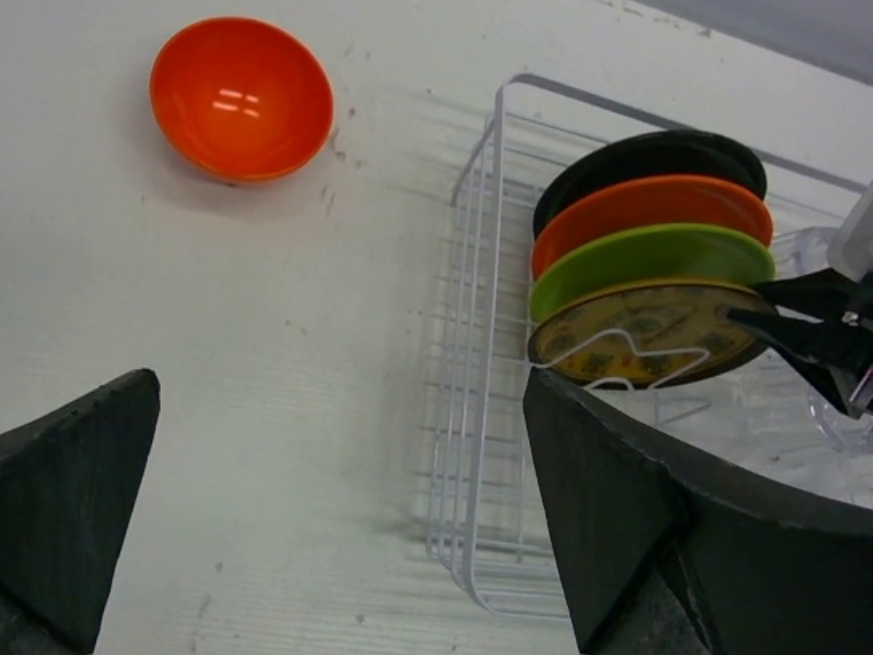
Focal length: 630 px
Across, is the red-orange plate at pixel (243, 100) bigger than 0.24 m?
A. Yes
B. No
B
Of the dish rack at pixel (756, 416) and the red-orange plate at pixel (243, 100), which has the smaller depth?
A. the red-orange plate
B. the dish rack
A
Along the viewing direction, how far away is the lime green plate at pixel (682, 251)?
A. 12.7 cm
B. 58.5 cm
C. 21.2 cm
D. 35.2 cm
D
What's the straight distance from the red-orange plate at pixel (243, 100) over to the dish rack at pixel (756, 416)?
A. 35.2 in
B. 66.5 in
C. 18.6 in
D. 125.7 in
C
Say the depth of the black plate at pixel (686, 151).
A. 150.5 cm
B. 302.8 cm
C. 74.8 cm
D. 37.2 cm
D
